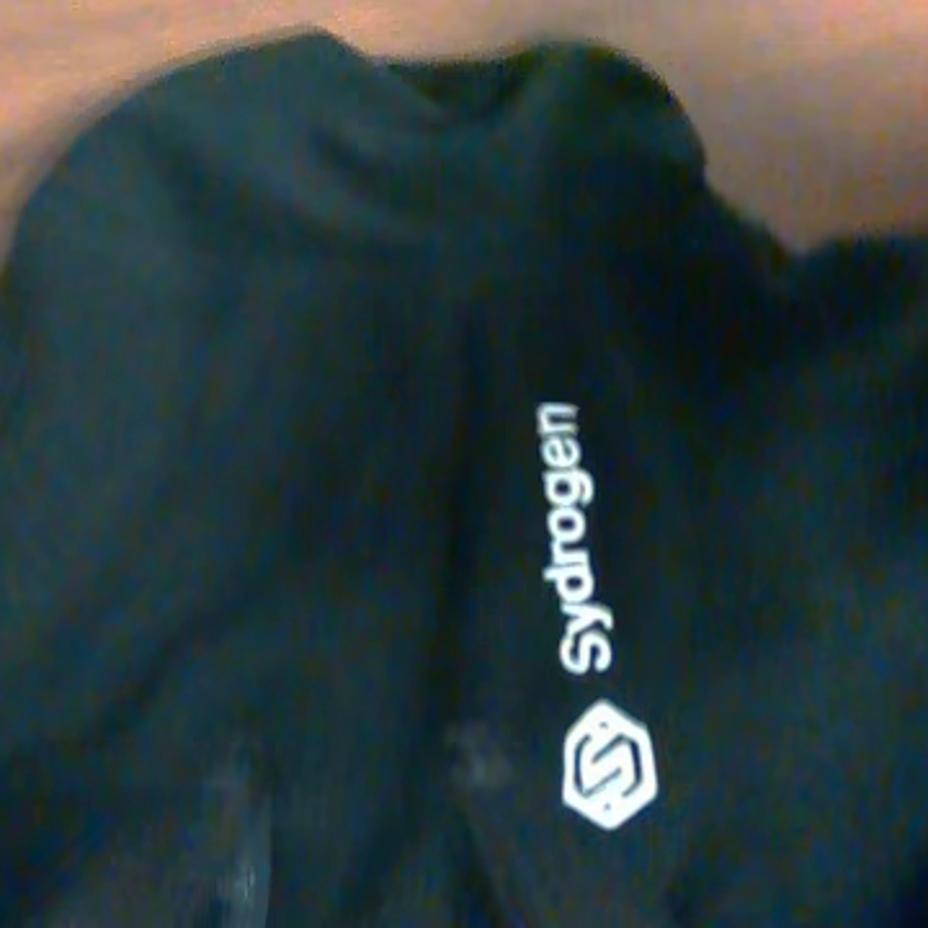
### Left or right in the image: which way should the logo located at (607, 738) be moved to line up with the gripper?
left

### Is the black cloth located at (522, 555) right of the claw?
Yep

### Relative to the black cloth located at (522, 555), is the logo located at (607, 738) up or down in the image?
down

